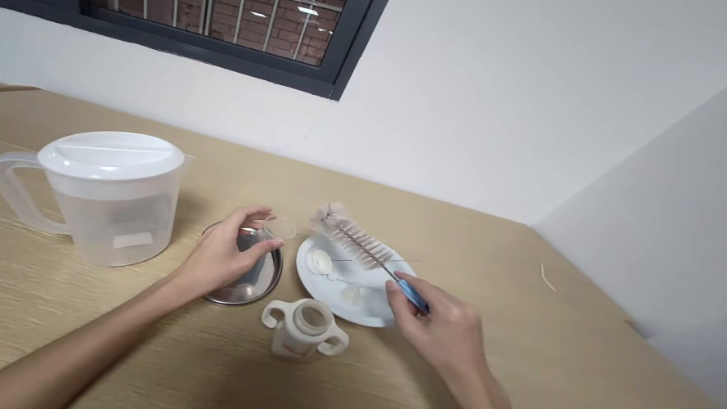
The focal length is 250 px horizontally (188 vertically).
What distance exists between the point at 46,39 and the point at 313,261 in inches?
65.83

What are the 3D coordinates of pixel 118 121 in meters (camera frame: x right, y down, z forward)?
(-0.817, -0.360, 0.652)

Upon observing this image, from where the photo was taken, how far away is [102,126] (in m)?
0.648

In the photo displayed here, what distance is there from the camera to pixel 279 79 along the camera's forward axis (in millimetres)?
659

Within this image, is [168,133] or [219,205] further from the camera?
[168,133]

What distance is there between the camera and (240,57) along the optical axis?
619 millimetres

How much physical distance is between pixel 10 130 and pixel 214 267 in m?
1.163

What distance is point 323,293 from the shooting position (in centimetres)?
41.0

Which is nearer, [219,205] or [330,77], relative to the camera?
[219,205]

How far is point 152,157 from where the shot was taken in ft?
0.788

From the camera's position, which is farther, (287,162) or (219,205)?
(287,162)

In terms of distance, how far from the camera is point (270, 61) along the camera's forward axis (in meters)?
0.640

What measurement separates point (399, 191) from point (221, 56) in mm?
755

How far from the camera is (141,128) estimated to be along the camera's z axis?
68.2cm

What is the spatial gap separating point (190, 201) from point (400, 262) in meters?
0.451

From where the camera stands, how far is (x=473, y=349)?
0.316m

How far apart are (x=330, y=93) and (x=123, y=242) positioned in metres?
0.684

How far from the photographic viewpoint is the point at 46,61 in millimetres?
729

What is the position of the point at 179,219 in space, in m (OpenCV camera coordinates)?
(-0.349, 0.042, 0.430)

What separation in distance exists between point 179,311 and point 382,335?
0.276 meters

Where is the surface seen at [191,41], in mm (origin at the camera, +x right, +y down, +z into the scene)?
(-490, -624, 570)
